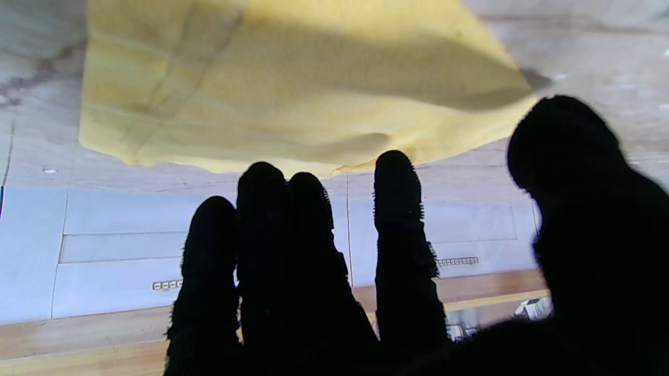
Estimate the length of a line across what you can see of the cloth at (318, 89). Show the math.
Actual size ≈ 14.2 cm
Edges: (82, 89), (533, 89)
Apparent size = 533 − 82 = 451 px
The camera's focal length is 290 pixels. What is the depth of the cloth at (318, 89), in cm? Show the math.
Depth = focal length × actual size ÷ apparent size = 290 × 14.2 ÷ 451 = 9.1 cm
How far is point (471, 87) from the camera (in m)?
0.089
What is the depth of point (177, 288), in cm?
29.8
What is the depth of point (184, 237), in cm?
30.5
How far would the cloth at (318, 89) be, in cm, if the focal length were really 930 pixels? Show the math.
Depth = focal length × actual size ÷ apparent size = 930 × 14.2 ÷ 451 = 29.3 cm
